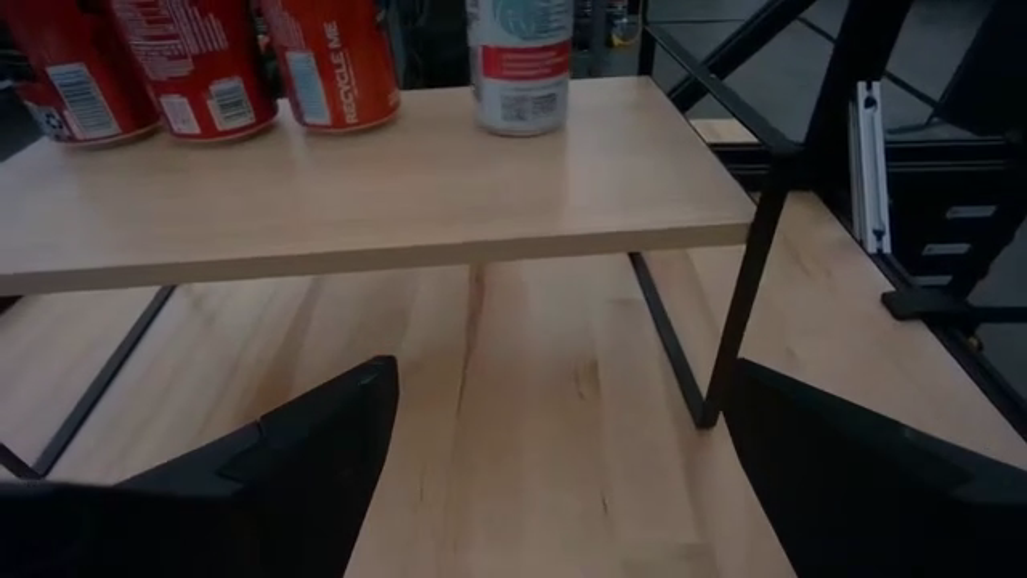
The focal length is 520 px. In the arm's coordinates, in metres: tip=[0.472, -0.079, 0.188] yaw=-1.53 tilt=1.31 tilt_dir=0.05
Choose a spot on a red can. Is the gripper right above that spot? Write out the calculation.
Red can: at (81, 89)
Where the gripper would land: below the picture
Offset right in the picture ~ -0.249 m
Offset up in the picture ~ 0.217 m
Picture right, in the arm's axes = (cos(yaw), sin(yaw)) = (cos(-1.53), sin(-1.53)) = (0.041, -0.999)
Picture up, in the arm's axes = (-sin(yaw), cos(yaw)) = (0.999, 0.041)
Move = offset right * picture right + offset up * picture up = -0.249 * (0.041, -0.999) + 0.217 * (0.999, 0.041) = (0.207, 0.258) m
New position = tip + move = (0.472, -0.079) + (0.207, 0.258) = (0.679, 0.179) m
Distance to move = sqrt(0.207**2 + 0.258**2) = 0.331 m
Lined up (within 0.02 m)? 0.331 >= 0.02, so no
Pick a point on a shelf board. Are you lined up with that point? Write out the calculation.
Shelf board: at (419, 193)
Where the gripper would land: below the picture
Offset right in the picture ~ -0.059 m
Offset up in the picture ~ 0.159 m
Picture right, in the arm's axes = (cos(yaw), sin(yaw)) = (cos(-1.53), sin(-1.53)) = (0.041, -0.999)
Picture up, in the arm's axes = (-sin(yaw), cos(yaw)) = (0.999, 0.041)
Move = offset right * picture right + offset up * picture up = -0.059 * (0.041, -0.999) + 0.159 * (0.999, 0.041) = (0.156, 0.065) m
New position = tip + move = (0.472, -0.079) + (0.156, 0.065) = (0.628, -0.014) m
Distance to move = sqrt(0.156**2 + 0.065**2) = 0.169 m
Lined up (within 0.02 m)? 0.169 >= 0.02, so no
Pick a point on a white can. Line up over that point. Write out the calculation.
White can: at (519, 29)
Where the gripper would land: below the picture
Offset right in the picture ~ -0.008 m
Offset up in the picture ~ 0.211 m
Picture right, in the arm's axes = (cos(yaw), sin(yaw)) = (cos(-1.53), sin(-1.53)) = (0.041, -0.999)
Picture up, in the arm's axes = (-sin(yaw), cos(yaw)) = (0.999, 0.041)
Move = offset right * picture right + offset up * picture up = -0.008 * (0.041, -0.999) + 0.211 * (0.999, 0.041) = (0.210, 0.017) m
New position = tip + move = (0.472, -0.079) + (0.210, 0.017) = (0.682, -0.062) m
Distance to move = sqrt(0.210**2 + 0.017**2) = 0.211 m
Already lined up (within 0.02 m)? 0.211 >= 0.02, so no
